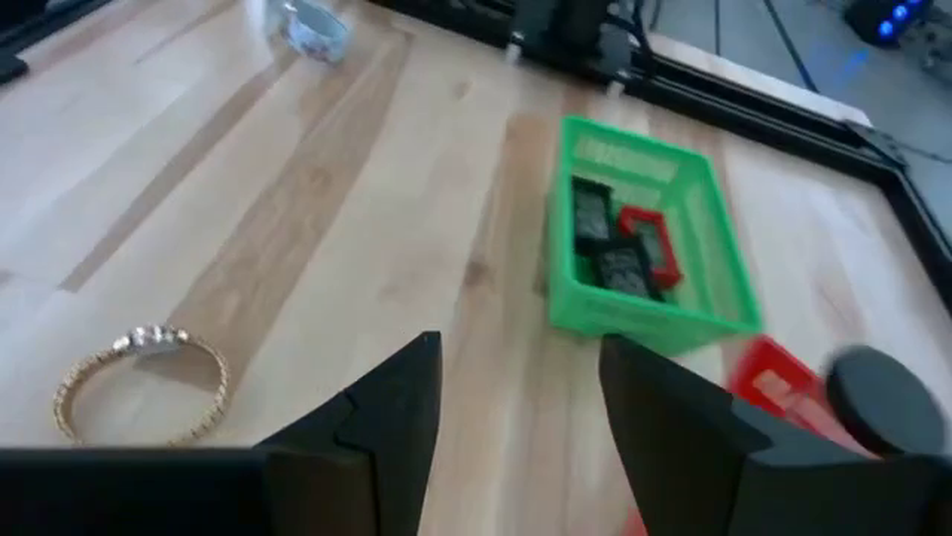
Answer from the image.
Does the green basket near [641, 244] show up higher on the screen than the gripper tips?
Yes

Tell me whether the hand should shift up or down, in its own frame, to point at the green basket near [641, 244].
Down

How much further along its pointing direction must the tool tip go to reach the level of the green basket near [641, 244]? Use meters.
0.201 m

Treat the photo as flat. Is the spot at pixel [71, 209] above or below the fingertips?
Above

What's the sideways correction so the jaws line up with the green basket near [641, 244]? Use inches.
Right: 3.8 in

